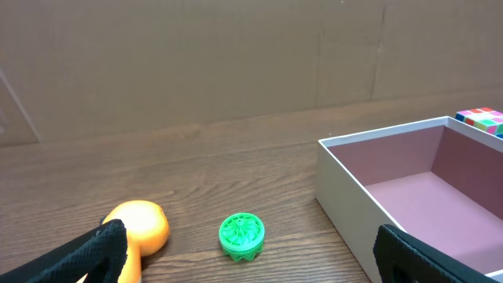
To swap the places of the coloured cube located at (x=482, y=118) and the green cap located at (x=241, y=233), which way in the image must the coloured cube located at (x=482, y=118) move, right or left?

left

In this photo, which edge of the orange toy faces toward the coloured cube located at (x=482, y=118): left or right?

right

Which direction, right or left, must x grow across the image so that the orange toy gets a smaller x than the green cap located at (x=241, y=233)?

right

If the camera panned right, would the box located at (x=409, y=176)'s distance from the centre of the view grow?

no

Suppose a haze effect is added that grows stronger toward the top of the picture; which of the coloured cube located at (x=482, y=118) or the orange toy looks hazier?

the coloured cube

